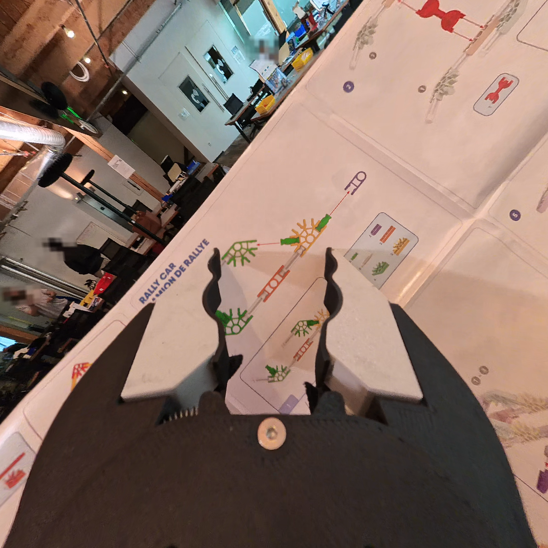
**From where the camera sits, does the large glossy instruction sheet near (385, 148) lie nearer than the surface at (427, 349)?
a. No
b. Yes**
a

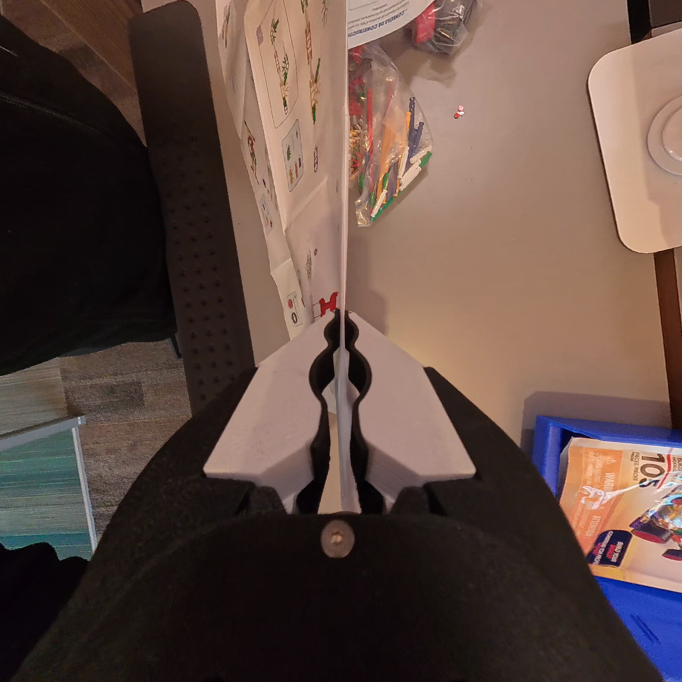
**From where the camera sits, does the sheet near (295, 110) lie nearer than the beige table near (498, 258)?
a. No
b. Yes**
b

